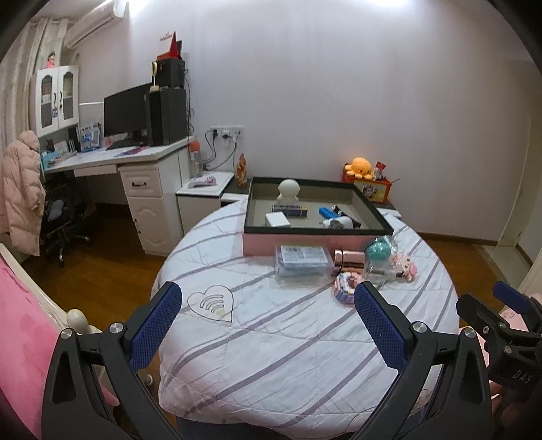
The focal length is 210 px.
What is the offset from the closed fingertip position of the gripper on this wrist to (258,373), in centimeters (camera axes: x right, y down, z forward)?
(-0.8, 13.1, 5.5)

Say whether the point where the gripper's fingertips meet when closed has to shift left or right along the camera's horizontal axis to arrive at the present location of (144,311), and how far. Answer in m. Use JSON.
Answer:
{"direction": "left", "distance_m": 0.053}

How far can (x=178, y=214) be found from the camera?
4.267 ft

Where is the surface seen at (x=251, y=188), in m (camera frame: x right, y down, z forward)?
(-0.034, -0.081, 0.484)

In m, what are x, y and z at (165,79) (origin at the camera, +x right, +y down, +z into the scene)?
(-0.614, -0.879, 0.937)

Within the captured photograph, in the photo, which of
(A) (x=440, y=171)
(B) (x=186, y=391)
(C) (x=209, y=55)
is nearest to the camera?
(B) (x=186, y=391)

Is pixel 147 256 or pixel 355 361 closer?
pixel 355 361

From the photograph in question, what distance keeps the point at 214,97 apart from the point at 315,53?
2.507 ft

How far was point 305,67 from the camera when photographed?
1081 mm

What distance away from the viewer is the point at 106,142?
1403mm

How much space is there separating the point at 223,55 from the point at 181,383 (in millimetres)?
1624

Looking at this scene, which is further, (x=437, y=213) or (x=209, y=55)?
(x=437, y=213)

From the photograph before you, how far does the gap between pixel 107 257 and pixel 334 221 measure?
5.363ft

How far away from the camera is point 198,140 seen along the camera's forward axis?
1.407 m

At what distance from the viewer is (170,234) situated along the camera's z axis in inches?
48.32

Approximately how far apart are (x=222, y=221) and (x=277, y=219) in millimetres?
121

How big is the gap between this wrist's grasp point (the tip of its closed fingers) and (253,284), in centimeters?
18.1

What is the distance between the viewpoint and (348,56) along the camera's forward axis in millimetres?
993

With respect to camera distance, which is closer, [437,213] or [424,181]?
[424,181]

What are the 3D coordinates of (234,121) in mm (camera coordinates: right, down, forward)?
(-221, -713, 1330)

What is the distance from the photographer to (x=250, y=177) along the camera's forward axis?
1.536 metres

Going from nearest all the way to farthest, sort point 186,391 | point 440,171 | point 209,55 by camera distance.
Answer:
point 186,391, point 209,55, point 440,171

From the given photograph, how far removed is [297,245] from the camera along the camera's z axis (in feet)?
1.115

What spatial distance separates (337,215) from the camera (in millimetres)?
461

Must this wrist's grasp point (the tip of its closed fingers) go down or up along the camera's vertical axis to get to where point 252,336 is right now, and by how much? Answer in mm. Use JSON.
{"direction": "down", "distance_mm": 104}

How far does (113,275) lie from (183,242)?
120.3 cm

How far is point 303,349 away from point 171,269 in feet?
0.777
